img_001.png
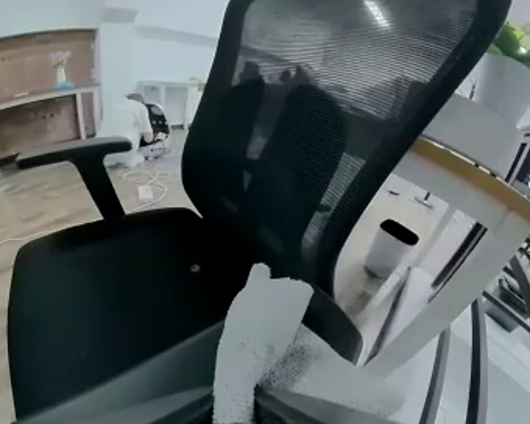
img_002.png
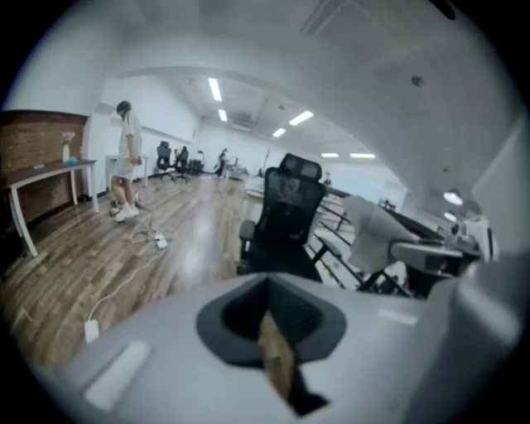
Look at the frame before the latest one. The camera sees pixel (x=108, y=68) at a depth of 2.379 metres.
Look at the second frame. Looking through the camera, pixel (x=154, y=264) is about 0.846 metres away.
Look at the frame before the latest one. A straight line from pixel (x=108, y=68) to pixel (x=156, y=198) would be 2.156 metres long.
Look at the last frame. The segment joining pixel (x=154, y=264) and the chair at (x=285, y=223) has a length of 1.217 metres.
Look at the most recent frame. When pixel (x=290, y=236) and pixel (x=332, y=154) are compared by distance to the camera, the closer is pixel (x=290, y=236).
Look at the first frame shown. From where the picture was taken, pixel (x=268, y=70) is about 0.391 metres away.
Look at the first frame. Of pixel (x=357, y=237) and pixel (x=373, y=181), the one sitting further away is pixel (x=357, y=237).
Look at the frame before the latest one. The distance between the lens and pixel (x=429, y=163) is 0.346 metres.
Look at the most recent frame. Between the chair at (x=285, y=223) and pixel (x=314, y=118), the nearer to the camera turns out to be the chair at (x=285, y=223).
